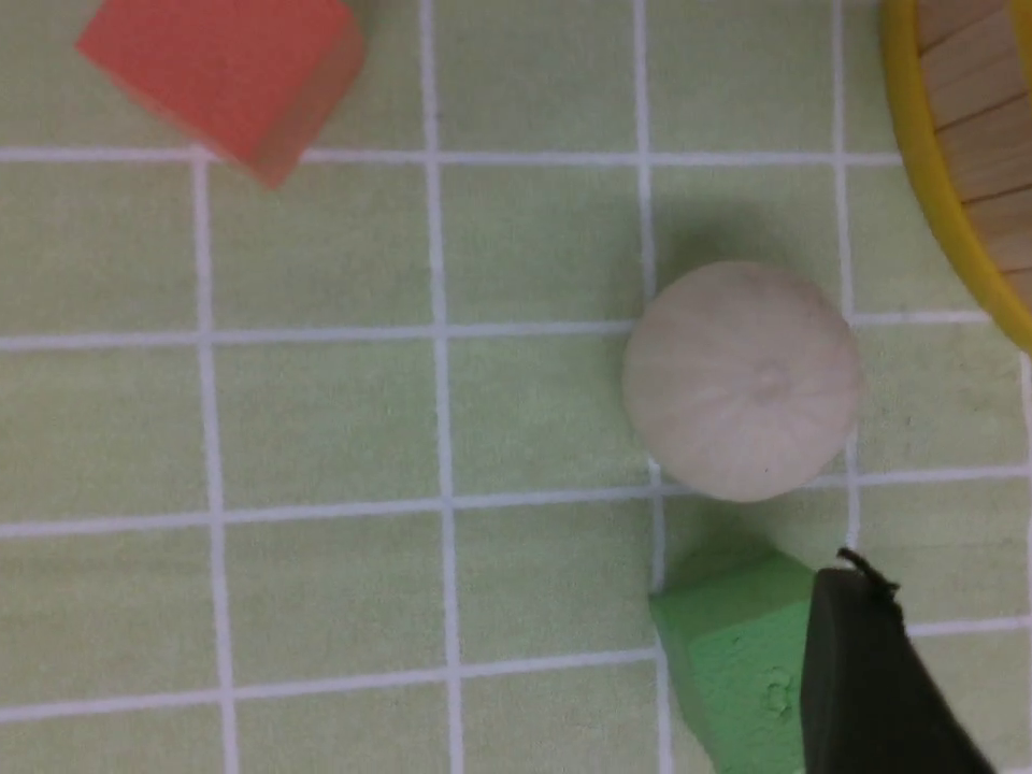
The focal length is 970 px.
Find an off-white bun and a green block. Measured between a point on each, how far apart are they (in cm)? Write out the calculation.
Off-white bun: pixel (740, 358), depth ≈ 19.4 cm
Green block: pixel (730, 619), depth ≈ 19.8 cm
Offset in the image plane ≈ 5.3 cm
Depth offset = 19.8 − 19.4 = 0.4 cm
Total distance = √(offset in the image plane² + depth offset²) = √(5.3² + 0.4²) = 5.3 cm
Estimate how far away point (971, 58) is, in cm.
20.5
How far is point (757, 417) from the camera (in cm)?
19.2
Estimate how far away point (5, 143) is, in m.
0.197
